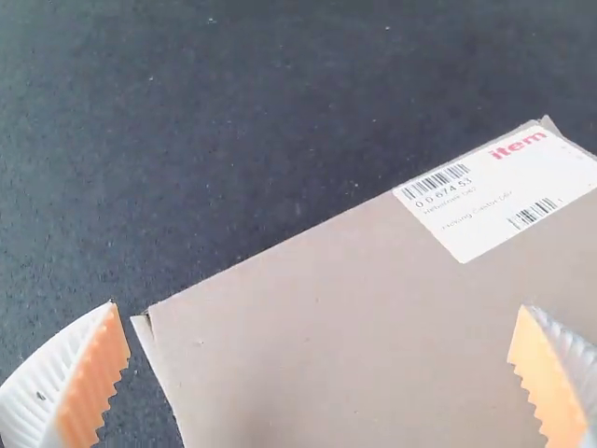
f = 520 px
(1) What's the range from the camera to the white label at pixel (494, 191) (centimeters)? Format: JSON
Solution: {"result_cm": 17}
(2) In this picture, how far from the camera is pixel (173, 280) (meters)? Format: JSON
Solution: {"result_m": 0.26}
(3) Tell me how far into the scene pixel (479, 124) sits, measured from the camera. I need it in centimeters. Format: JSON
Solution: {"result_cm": 29}
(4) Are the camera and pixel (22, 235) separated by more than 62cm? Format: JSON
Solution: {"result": false}
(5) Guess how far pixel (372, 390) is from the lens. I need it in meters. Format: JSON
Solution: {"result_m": 0.15}
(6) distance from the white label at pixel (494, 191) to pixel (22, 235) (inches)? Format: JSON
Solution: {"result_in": 10}
